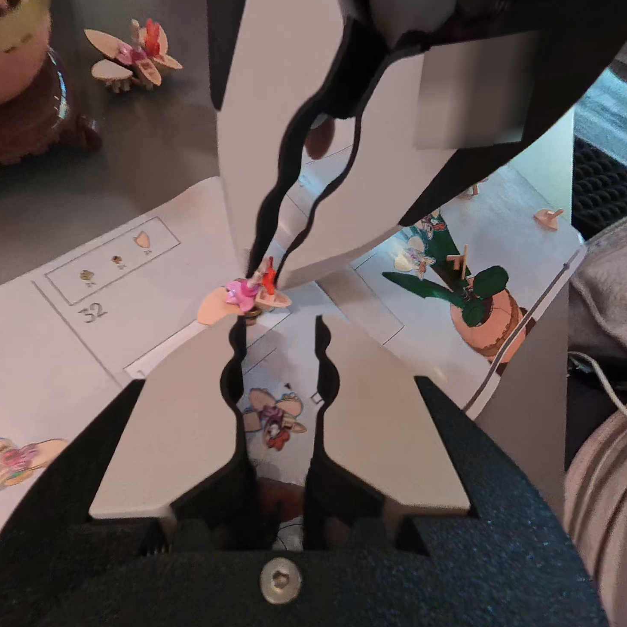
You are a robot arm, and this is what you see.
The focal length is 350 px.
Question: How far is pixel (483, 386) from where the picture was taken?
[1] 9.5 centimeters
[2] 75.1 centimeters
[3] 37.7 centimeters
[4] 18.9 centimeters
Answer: [4]

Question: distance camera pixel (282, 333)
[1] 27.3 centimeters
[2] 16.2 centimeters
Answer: [2]

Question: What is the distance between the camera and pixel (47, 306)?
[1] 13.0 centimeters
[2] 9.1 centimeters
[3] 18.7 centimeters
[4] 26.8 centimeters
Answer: [1]

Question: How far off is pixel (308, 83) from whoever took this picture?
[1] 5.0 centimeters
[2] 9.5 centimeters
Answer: [2]

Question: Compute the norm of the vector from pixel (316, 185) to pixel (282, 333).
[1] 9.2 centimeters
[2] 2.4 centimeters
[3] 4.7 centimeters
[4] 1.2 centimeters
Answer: [1]

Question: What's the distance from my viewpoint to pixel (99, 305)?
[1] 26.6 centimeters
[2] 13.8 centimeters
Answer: [2]

